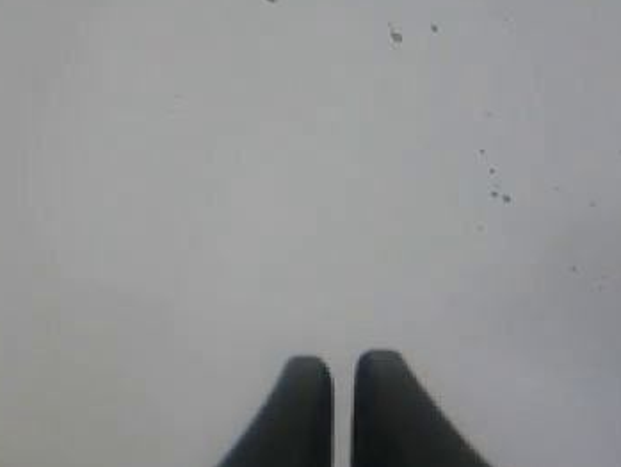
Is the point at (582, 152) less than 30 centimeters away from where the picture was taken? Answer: Nope.
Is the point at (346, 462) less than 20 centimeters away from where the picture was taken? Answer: Yep.
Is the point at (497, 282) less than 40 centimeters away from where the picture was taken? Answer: Nope.
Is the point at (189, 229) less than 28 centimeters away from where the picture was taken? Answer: Nope.
